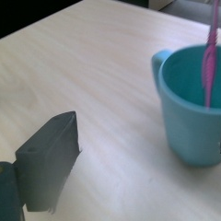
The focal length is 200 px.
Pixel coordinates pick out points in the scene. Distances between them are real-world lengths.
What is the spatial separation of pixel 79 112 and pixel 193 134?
180mm

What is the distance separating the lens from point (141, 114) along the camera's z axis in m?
0.271

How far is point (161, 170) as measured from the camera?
0.699 feet

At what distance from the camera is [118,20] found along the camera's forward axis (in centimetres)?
47.2

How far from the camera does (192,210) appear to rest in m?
0.181

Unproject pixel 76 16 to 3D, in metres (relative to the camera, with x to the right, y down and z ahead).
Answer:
(-0.085, -0.242, 0.529)

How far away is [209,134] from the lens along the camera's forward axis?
150 millimetres

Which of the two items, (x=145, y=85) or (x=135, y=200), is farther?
(x=145, y=85)

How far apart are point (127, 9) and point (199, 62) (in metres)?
0.378

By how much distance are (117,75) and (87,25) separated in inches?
8.56

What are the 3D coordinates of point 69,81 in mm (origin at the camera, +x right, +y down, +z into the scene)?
(-69, -50, 353)

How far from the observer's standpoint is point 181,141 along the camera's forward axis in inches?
7.10

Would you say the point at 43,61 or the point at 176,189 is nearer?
the point at 176,189

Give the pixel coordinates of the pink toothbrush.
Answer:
(211, 55)

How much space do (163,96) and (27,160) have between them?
121 mm

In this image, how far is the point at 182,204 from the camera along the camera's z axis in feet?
0.613

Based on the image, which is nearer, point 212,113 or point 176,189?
point 212,113

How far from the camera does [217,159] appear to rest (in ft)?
0.610
